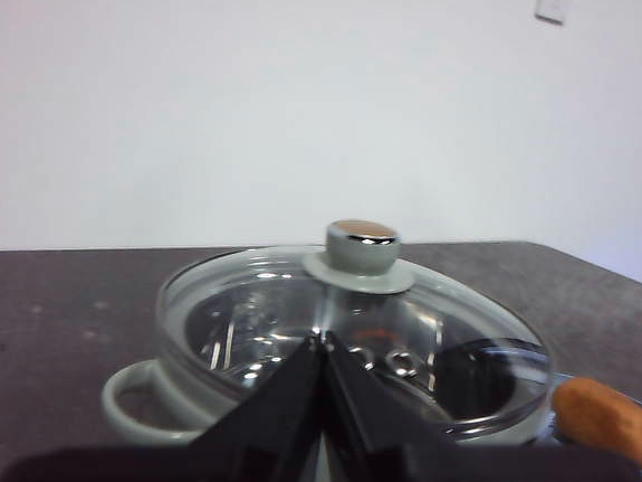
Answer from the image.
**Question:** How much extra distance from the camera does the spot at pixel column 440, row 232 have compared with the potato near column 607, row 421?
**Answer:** 645 millimeters

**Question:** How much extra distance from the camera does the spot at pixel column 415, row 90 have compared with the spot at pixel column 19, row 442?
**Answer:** 567 millimeters

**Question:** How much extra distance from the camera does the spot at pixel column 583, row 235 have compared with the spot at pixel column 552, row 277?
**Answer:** 335 millimeters

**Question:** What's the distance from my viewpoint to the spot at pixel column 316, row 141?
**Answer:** 878 millimeters

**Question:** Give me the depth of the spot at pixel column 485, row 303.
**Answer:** 351 millimeters

